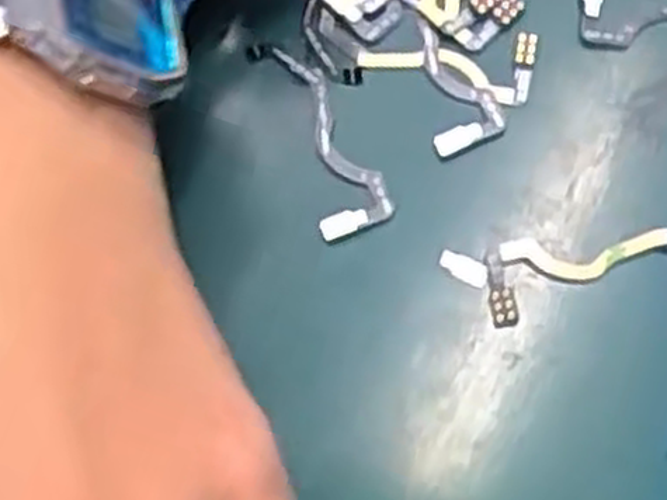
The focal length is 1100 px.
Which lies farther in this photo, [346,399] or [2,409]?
[346,399]

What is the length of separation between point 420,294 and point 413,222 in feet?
0.056

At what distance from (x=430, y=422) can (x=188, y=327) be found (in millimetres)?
61

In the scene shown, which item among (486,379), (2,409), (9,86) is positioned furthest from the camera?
(486,379)

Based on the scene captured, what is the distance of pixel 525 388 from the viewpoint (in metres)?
0.243

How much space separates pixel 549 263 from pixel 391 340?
0.040 metres

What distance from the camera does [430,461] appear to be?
0.784ft

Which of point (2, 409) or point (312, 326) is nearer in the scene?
point (2, 409)

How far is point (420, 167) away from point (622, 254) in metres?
0.050

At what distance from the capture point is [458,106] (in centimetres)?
25.9

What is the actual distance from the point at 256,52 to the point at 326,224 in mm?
49

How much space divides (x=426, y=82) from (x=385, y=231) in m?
0.038

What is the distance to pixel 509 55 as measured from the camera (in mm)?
261

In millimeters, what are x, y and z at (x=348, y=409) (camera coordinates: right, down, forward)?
(3, 35, 243)

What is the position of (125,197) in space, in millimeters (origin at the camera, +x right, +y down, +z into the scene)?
(-40, -10, 216)

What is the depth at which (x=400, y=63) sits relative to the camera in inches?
10.44

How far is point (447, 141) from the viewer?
0.256 m

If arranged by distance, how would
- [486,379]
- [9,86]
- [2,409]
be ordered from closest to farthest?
[2,409], [9,86], [486,379]

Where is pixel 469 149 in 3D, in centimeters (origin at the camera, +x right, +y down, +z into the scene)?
(3.2, -2.3, 25.5)

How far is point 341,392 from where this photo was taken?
245mm

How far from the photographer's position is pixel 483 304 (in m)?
0.247

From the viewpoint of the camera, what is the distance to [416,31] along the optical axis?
0.265m
